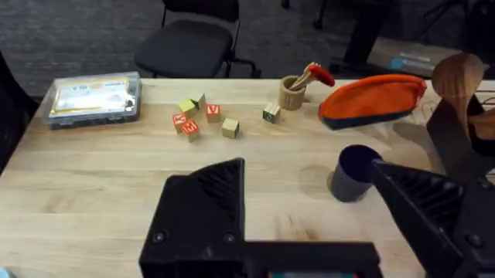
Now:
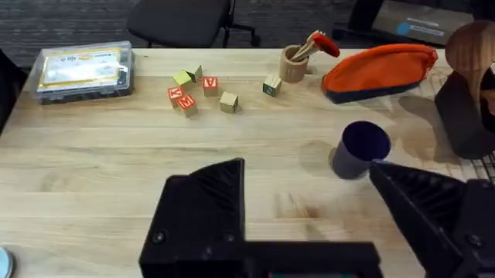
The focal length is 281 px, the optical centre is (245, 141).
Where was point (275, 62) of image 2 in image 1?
[275, 92]
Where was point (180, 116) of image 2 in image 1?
[184, 141]
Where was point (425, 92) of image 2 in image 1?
[418, 119]
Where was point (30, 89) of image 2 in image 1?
[42, 115]
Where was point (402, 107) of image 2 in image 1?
[396, 133]
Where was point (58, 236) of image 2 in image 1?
[59, 258]
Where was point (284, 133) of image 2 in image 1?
[283, 158]
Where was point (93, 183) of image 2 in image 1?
[97, 205]
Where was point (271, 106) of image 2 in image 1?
[271, 132]
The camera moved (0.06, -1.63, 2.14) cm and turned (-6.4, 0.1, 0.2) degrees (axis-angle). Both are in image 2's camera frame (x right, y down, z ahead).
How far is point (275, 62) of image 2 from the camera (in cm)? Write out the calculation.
Same point in image 1: (275, 92)
Lens distortion: small
Without the rotation = (275, 92) rotated by (6.4, -0.1, -0.2) degrees = (275, 59)
Parallax in y = 59 − 62 = -3 px, too small to triangulate
Estimated depth ≈ 66.5 cm
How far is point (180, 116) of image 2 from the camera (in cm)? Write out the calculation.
Same point in image 1: (184, 141)
Lens distortion: small
Without the rotation = (184, 141) rotated by (6.4, -0.1, -0.2) degrees = (183, 110)
Parallax in y = 110 − 116 = -6 px, too small to triangulate
Estimated depth ≈ 59.4 cm
